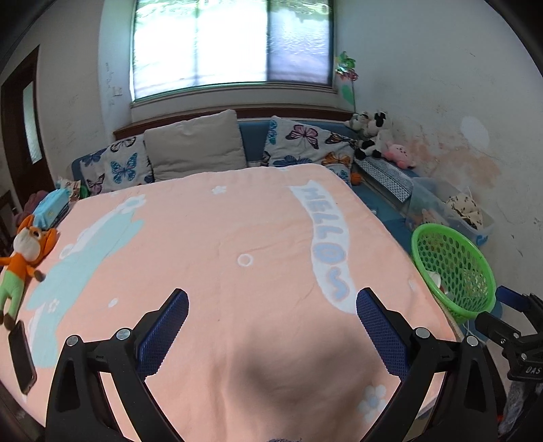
Q: Straight-line distance, the spot at pixel (337, 397) to the spot at pixel (195, 389), in millimeters?
A: 153
Q: From this vantage point, how far off is the spot at pixel (195, 389), in millimeters?
A: 168
Q: How far is the spot at pixel (244, 70) from where the picture was taken, in millimeters?
A: 1533
Q: Where along the depth axis is the spot at pixel (201, 101), counting from the camera, in millimeters?
A: 1553
Q: What depth does the camera see the spot at pixel (337, 397) at, in millimeters?
A: 163
Q: Which is the closer of the two, the spot at pixel (402, 162) or the spot at pixel (166, 88)?
A: spot at pixel (402, 162)
Q: Estimate how far from the lens the spot at pixel (281, 223) is. Report lengths in millimeters.
A: 410
Q: Estimate the distance that separates the spot at pixel (166, 88) and the spot at pixel (402, 162). Report lengths in millimeters.
A: 2061
